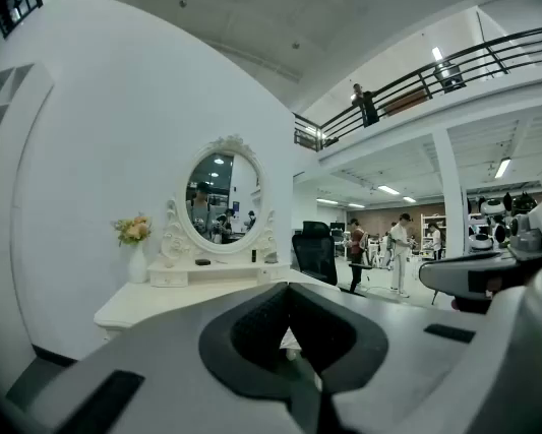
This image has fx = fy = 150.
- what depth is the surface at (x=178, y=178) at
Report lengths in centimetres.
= 75
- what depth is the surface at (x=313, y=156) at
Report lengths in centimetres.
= 342
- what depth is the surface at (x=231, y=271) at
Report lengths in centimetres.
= 85
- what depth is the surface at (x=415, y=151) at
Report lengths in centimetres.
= 200
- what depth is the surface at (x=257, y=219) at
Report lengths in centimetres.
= 97
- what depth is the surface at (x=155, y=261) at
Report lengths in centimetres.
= 68
